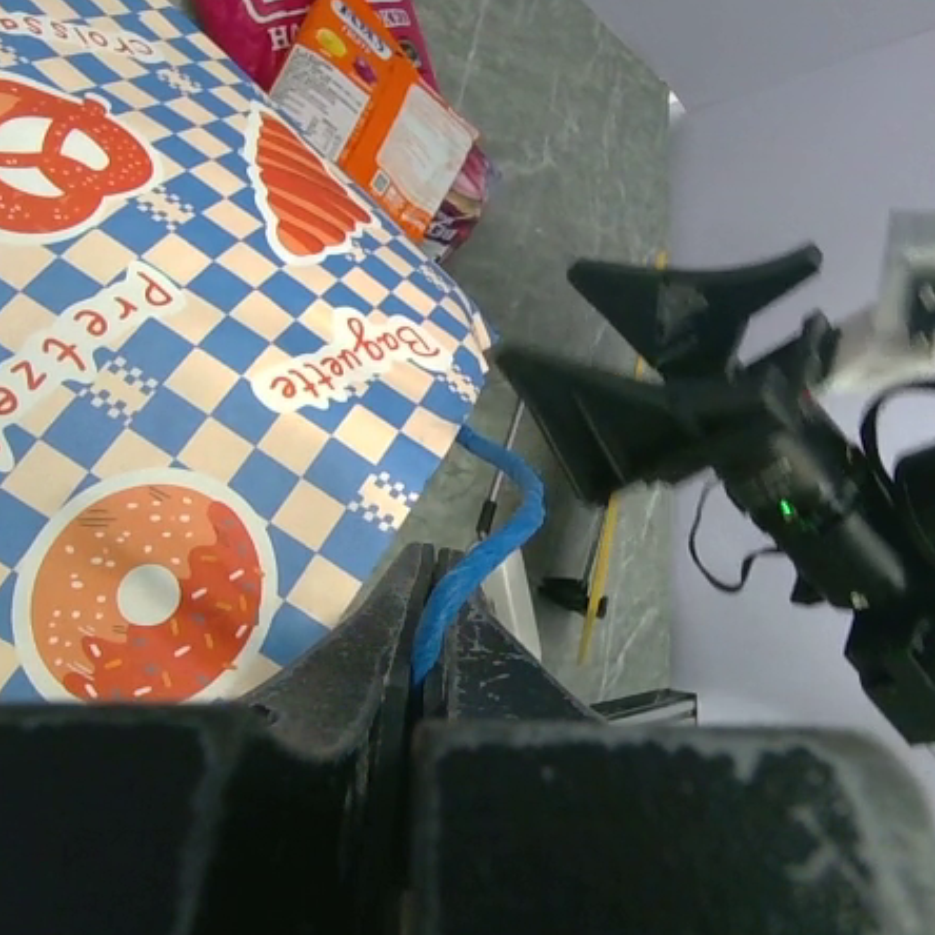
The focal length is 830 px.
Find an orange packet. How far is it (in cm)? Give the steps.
Pixel: (359, 100)
Edge pixels: (302, 28), (446, 193)
Apparent size = √((446 - 302)² + (193 - 28)²) = 219 px
Physical size ≈ 12.5 cm
Distance from the camera = focal length · physical size / apparent size = 830 · 12.5 / 219 = 47.4 cm
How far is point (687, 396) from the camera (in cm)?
32.6
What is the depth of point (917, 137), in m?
0.844
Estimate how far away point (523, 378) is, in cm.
35.9
